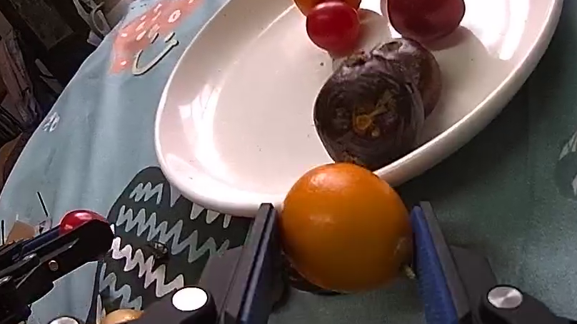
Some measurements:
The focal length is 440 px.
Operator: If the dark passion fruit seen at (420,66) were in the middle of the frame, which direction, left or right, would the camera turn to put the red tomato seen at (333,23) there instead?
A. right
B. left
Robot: B
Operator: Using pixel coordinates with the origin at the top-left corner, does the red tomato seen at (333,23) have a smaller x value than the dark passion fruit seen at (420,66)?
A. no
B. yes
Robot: B
